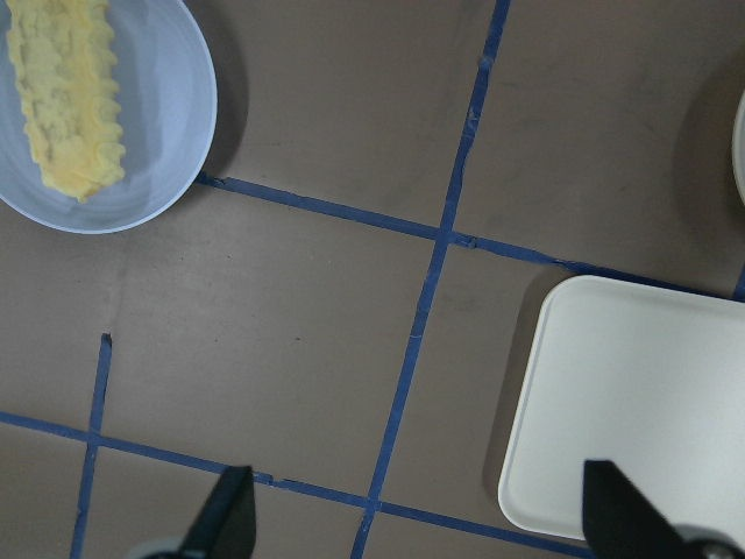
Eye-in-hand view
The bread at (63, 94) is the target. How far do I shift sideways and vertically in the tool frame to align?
left 22.2 centimeters, up 15.8 centimeters
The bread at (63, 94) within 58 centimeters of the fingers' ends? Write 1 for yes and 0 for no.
1
